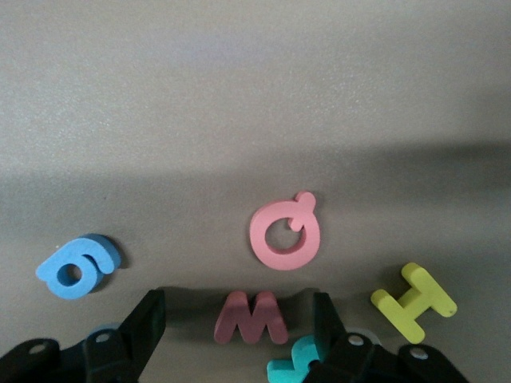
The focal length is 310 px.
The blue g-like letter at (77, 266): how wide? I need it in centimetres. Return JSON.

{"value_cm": 2.4}

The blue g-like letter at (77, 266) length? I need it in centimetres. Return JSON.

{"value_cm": 3.5}

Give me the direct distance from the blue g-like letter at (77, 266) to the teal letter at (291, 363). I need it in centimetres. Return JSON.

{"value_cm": 11.5}

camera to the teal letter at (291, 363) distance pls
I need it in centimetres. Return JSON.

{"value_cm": 15.8}

